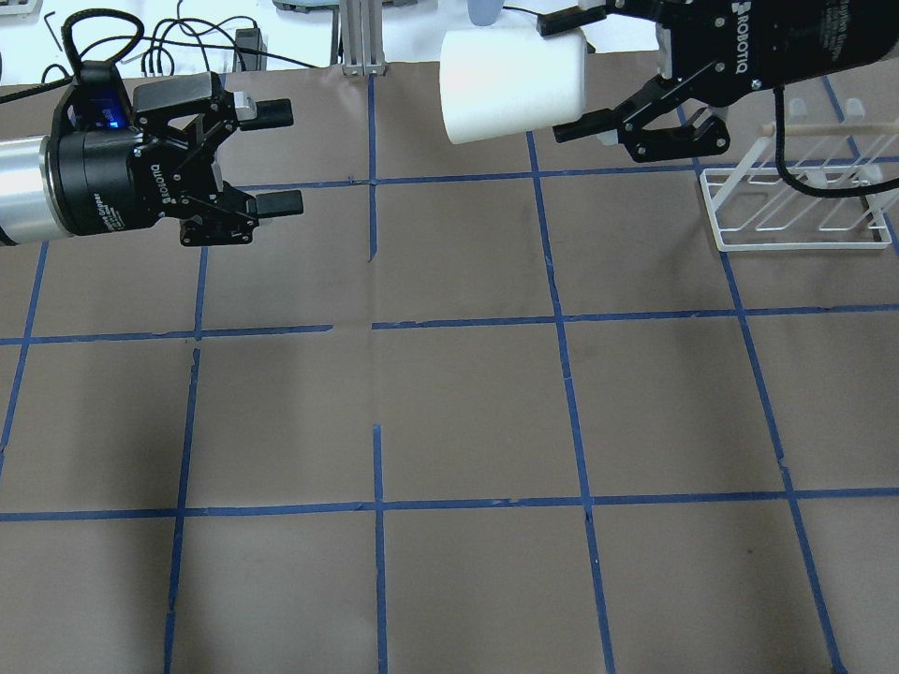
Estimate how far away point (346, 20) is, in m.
0.966
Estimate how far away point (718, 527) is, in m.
0.753
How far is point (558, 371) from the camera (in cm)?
84.2
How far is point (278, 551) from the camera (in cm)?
76.9
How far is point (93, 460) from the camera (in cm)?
82.8
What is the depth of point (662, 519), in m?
0.763
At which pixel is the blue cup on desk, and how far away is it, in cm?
(481, 12), 117.9 cm
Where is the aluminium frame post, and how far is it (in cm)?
(362, 21), 97.1 cm
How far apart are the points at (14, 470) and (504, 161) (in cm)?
80.1
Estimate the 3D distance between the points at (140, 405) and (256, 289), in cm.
22.0
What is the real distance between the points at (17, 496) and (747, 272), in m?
0.997
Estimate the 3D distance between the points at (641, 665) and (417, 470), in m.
0.314
